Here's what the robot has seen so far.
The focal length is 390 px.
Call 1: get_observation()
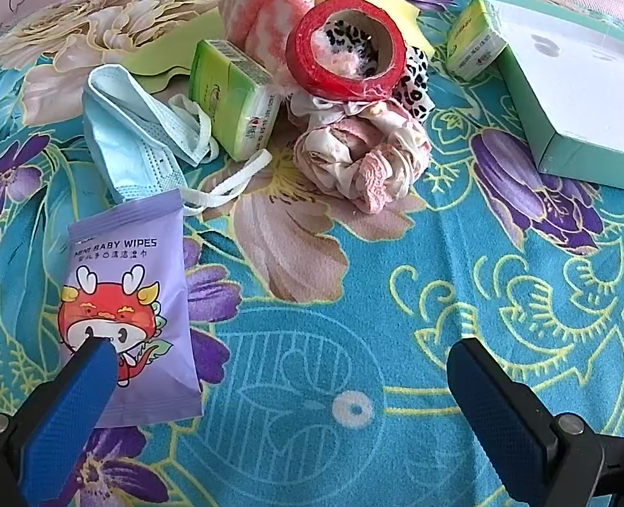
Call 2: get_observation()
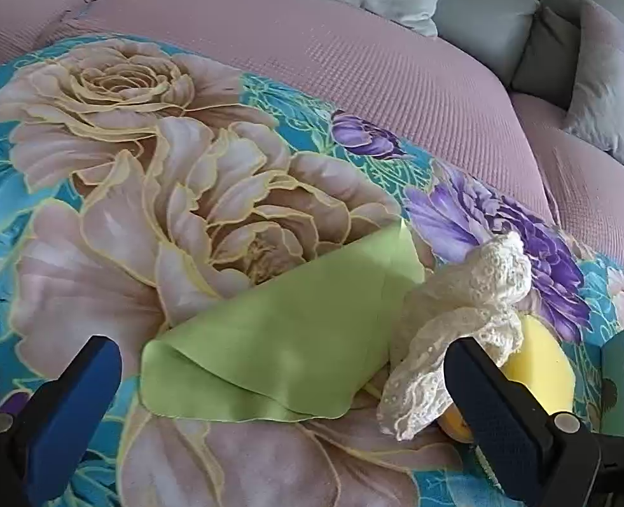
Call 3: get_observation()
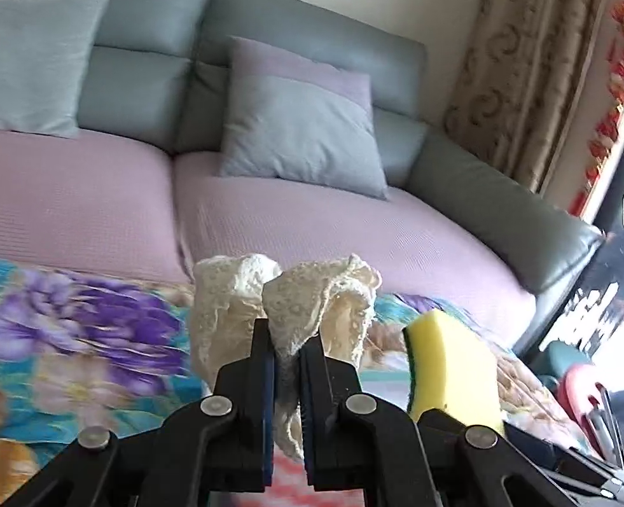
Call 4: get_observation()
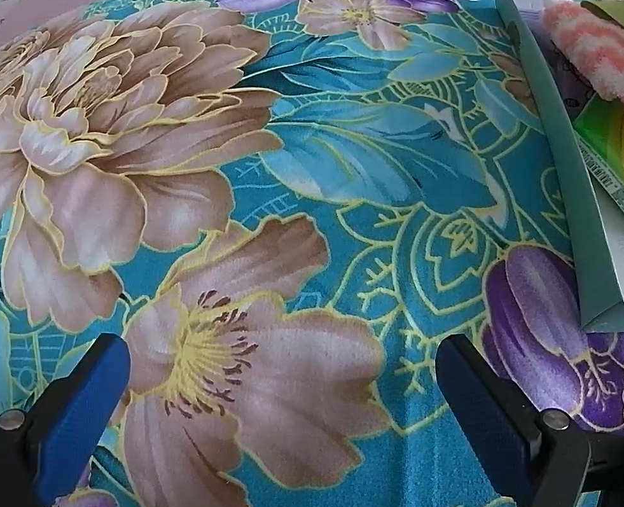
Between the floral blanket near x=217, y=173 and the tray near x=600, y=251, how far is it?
Around 0.162 m
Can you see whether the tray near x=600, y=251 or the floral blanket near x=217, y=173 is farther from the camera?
The floral blanket
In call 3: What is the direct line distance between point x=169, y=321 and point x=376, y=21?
Around 1.403 m
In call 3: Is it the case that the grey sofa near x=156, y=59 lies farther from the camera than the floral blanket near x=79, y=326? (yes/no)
Yes
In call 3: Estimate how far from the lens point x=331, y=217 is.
Around 0.730 m
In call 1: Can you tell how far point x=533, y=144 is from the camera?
Around 0.204 m
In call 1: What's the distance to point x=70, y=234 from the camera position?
Around 0.162 m
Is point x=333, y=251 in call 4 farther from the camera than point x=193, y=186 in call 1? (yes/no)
No
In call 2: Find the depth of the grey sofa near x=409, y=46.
Around 0.563 m
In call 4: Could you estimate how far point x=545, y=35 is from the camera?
Around 0.158 m
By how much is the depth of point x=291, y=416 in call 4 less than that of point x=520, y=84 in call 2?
0.666 m
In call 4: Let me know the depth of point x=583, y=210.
Around 0.122 m
